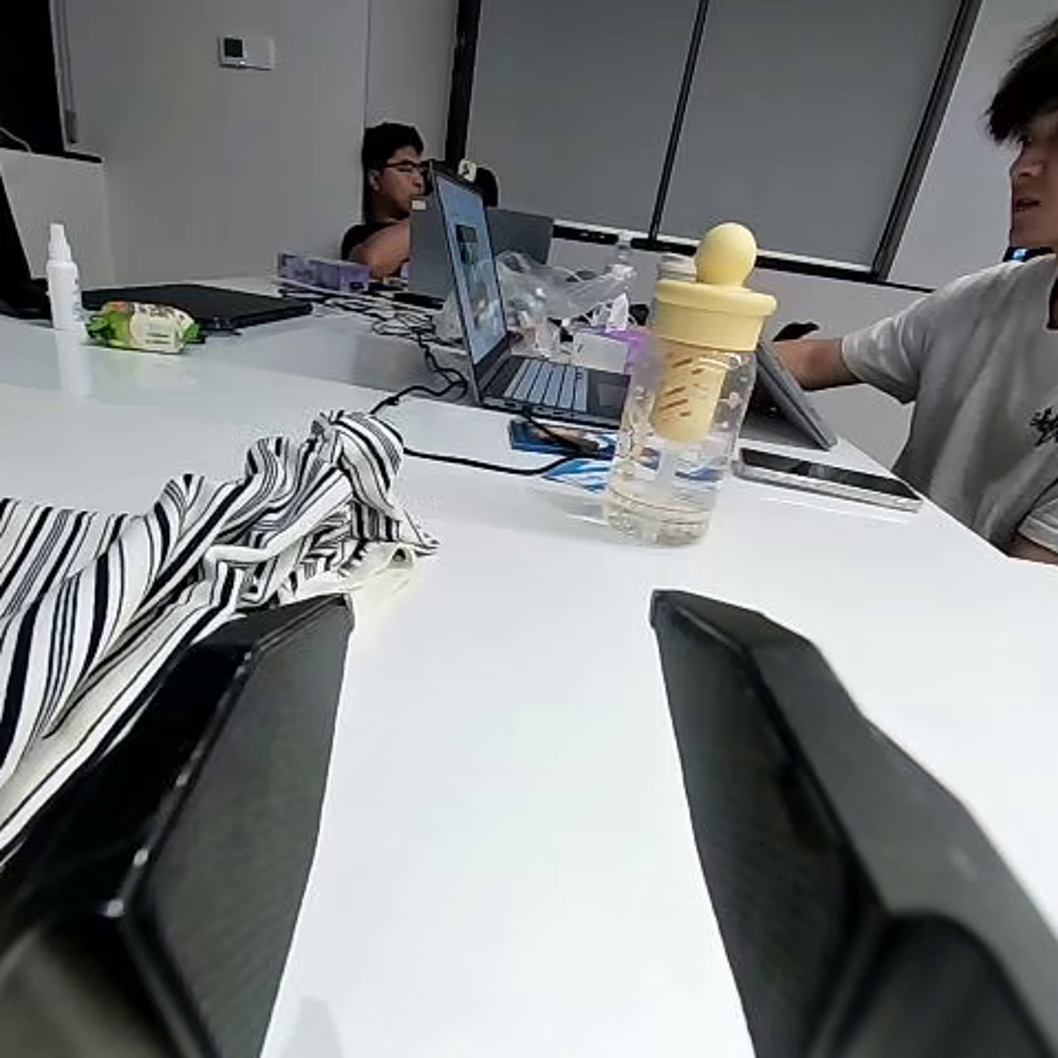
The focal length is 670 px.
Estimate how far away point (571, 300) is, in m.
1.113
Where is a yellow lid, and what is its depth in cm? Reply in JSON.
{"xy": [717, 314], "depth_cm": 39.7}
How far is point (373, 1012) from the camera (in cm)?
16.8
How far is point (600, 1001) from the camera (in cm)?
17.8
